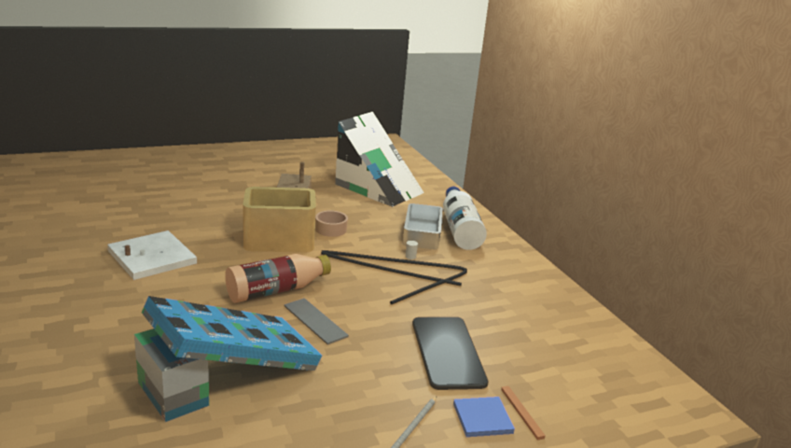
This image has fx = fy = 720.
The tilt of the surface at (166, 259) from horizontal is 1°.
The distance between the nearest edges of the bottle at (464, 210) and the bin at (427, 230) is 5 mm.
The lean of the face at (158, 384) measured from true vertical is 0°.
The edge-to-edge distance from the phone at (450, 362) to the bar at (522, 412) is 17 mm.
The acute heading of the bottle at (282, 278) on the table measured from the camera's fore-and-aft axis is 56°.
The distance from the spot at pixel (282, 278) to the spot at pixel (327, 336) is 121 mm.
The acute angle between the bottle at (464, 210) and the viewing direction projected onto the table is 8°.
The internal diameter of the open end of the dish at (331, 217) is 49 mm.
